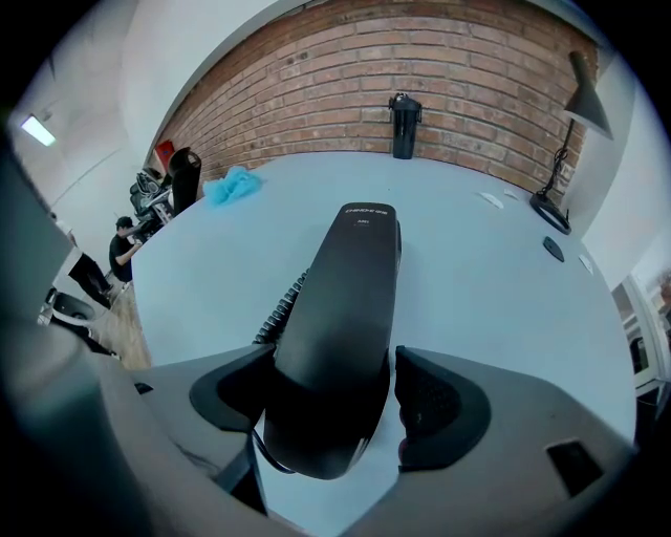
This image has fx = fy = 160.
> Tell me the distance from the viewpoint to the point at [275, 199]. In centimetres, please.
Roughly 30.4 cm.
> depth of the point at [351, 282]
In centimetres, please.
It's 10.7 cm away.
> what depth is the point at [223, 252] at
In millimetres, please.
Looks like 207 mm.
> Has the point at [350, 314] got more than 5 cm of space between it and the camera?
yes
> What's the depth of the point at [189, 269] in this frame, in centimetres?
Its depth is about 19.4 cm.
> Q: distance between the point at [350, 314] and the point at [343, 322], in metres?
That's roughly 0.007 m.
